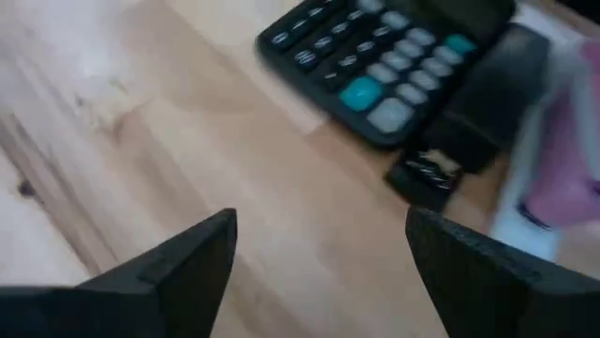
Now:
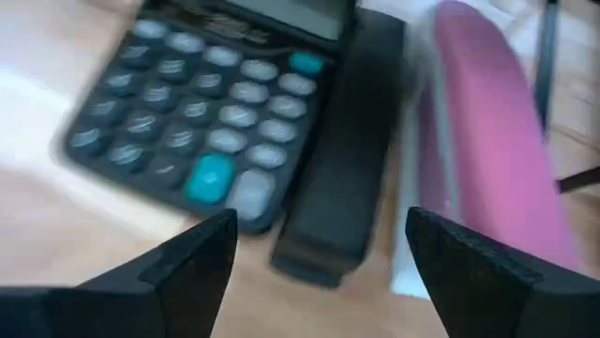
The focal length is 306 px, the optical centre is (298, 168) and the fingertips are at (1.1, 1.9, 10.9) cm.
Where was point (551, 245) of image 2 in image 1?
out of view
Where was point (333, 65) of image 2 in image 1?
[478, 52]
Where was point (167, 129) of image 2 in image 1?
[338, 50]
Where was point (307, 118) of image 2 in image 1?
[448, 80]
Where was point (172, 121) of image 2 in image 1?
[343, 47]
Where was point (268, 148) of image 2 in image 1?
[413, 89]
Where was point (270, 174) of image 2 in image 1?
[409, 107]
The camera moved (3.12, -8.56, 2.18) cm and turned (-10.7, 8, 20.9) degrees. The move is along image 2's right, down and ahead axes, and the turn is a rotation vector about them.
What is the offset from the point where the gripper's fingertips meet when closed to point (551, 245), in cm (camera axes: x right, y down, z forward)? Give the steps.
In image 1: out of view, so can't triangulate
Depth by eye ≈ 9.5 cm
Right of the camera = (x - centre x) · depth / focal length = (551 - 298) · 9.5 / 306 = 7.9 cm
Down from the camera = (y - centre y) · depth / focal length = (245 - 168) · 9.5 / 306 = 2.4 cm
Offset = (right, down, depth) - fingertips = (7.9, 2.4, 9.5) - (1.1, 1.9, 10.9) = (6.8, 0.5, -1.4) cm
If I closed now, would that point be between the fingertips? no
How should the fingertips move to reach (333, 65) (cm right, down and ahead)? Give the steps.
In image 1: (478, 52)
Lens distortion: small
Corrected for the turn = (478, 52) rotated by (10.7, -8, -20.9) degrees = (377, -62)
Shift in y = -62 - 65 = -127 px
Pixels from centre = -62 - 168 = -230 px
Depth = (focal length · move down - pixels from centre · move ahead) / shift = (306 · (-8.56) - (-230) · 2.18) / (-127) = (-2619.36 - (-501.4)) / (-127) = -2117.96 / (-127) = 16.7 cm
Right of the camera = (x - centre x) · depth / focal length = (333 - 298) · 16.7 / 306 = 1.9 cm
Down from the camera = (y - centre y) · depth / focal length = (65 - 168) · 16.7 / 306 = -5.6 cm
Offset = (right, down, depth) - fingertips = (1.9, -5.6, 16.7) - (1.1, 1.9, 10.9) = (0.8, -7.5, 5.8) cm
If I closed now, would that point be between the fingertips? no
